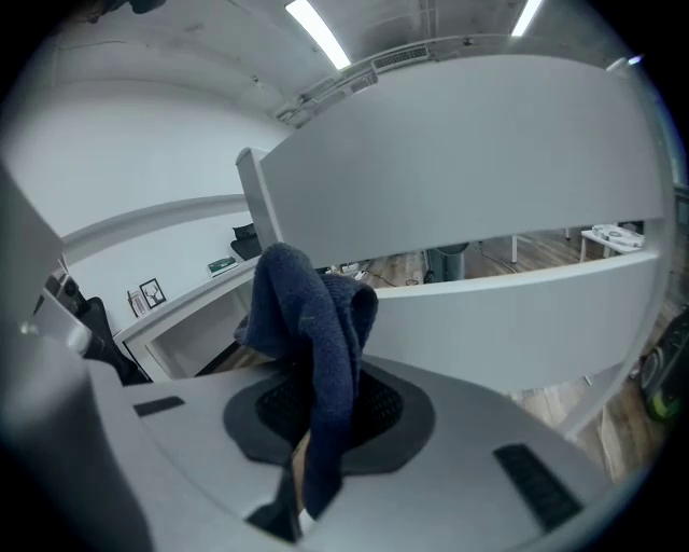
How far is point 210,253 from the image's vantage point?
51.71 inches

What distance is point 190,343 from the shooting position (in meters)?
1.05

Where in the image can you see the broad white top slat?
(474, 162)

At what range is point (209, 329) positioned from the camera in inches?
48.35

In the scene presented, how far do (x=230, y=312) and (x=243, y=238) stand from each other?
73.8 centimetres

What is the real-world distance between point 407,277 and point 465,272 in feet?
1.92

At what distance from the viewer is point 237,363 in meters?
1.22

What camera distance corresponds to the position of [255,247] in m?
1.54

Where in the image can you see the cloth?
(312, 317)

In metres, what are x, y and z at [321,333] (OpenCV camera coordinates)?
(-0.006, 0.022, 0.060)

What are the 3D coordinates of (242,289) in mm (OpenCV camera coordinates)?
(-999, 140, 1594)

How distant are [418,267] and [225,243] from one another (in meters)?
2.12

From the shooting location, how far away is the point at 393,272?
1931 mm

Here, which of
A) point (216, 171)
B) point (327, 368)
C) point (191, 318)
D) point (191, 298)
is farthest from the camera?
point (216, 171)

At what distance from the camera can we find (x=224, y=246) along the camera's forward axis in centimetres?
144.9

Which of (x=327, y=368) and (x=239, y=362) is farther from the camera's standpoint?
(x=239, y=362)

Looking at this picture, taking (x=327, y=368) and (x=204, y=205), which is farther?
(x=204, y=205)

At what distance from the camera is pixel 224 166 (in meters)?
1.37

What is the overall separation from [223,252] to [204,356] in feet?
3.25
